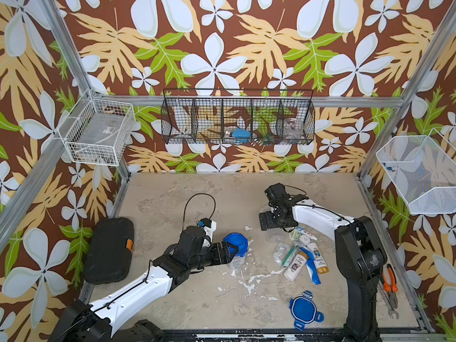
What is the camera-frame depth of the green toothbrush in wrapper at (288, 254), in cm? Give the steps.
Opposite edges: (281, 265), (295, 244)
Physical size ~ 9.9 cm
Apparent size = sqrt((295 - 281)**2 + (265 - 244)**2) = 25 px
Focal length ~ 250 px
Depth = focal length * physical size / apparent size = 250 * 9.9 / 25 = 99.0 cm
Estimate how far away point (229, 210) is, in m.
1.092
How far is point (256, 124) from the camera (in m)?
1.015
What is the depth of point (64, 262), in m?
0.818
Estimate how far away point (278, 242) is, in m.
0.982
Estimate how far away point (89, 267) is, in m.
0.862
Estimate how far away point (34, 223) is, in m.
0.686
